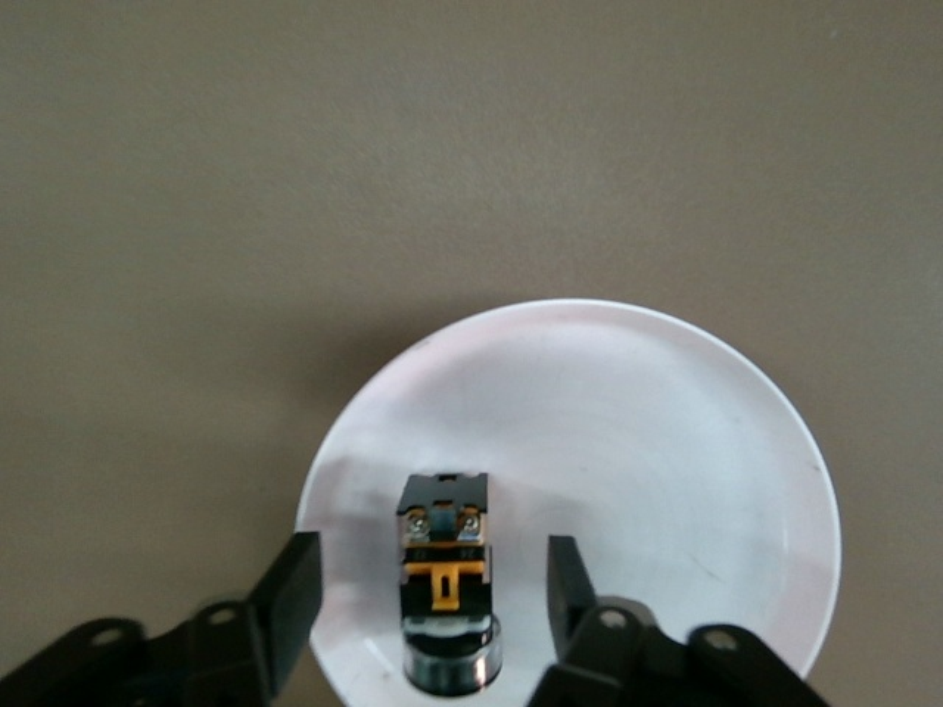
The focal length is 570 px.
Does the white plate at (624, 433) appear on the left or right relative to the tool tip?
(a) left (b) right
(b) right
fingertips to the white plate at (624, 433), forward component along the tool axis only?
(a) 1.6 inches (b) 3.2 inches (c) 12.7 inches (d) 6.4 inches
(a) 1.6 inches
